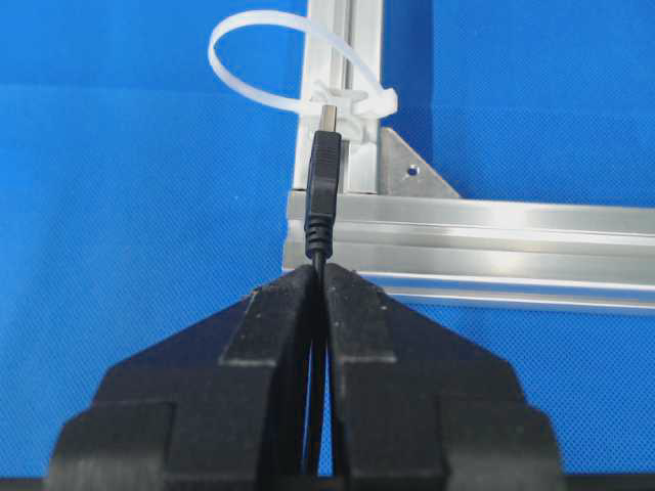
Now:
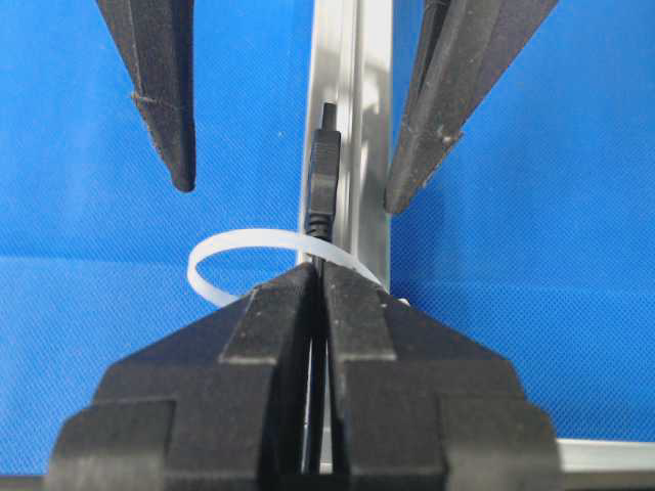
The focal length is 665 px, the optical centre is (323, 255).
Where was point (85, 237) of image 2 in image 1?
[119, 75]
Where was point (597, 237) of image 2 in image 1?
[566, 73]
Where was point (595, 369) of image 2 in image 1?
[559, 177]
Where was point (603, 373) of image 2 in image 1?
[566, 180]
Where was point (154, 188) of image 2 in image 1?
[177, 36]
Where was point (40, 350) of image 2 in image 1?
[83, 163]
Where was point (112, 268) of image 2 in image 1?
[142, 99]
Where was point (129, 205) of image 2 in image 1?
[156, 49]
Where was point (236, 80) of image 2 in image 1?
out of view
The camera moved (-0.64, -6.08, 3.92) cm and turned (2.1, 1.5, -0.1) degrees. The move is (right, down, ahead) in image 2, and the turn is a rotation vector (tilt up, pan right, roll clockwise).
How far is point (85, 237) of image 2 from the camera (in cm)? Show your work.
In image 1: (119, 75)
Lens distortion: small
With the camera's turn undone = (119, 75) rotated by (-2.1, -1.5, 0.1) degrees = (102, 99)
Shift in y = 99 - 237 = -138 px
Pixels from centre = 99 - 255 = -156 px
Depth = (focal length · move down - pixels from centre · move ahead) / shift = (665 · (-6.08) - (-156) · 3.92) / (-138) = (-4043.2 - (-611.52)) / (-138) = -3431.68 / (-138) = 24.9 cm
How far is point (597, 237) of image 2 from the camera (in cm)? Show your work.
In image 1: (566, 73)
Lens distortion: small
With the camera's turn undone = (566, 73) rotated by (-2.1, -1.5, 0.1) degrees = (545, 101)
Shift in y = 101 - 237 = -136 px
Pixels from centre = 101 - 255 = -154 px
Depth = (focal length · move down - pixels from centre · move ahead) / shift = (665 · (-6.08) - (-154) · 3.92) / (-136) = (-4043.2 - (-603.68)) / (-136) = -3439.52 / (-136) = 25.3 cm
